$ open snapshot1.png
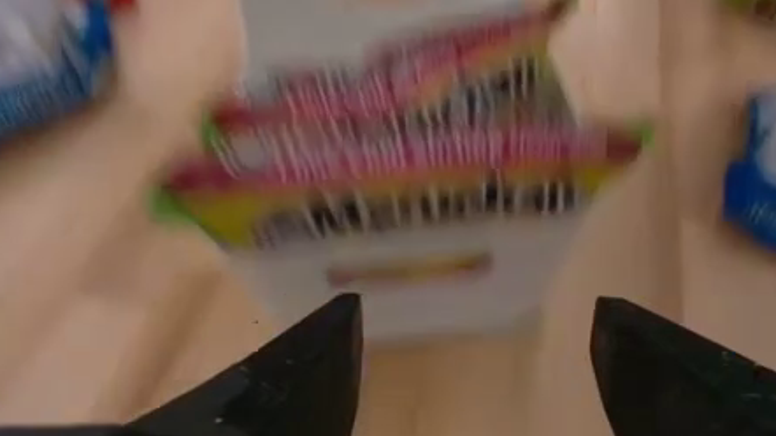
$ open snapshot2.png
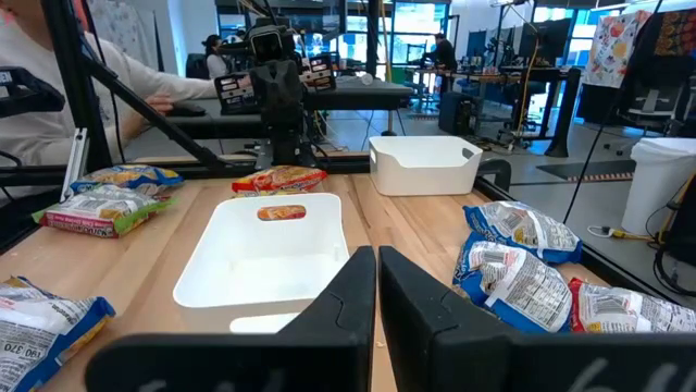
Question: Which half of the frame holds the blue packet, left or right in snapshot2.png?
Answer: Right

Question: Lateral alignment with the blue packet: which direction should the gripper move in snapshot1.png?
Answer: Left

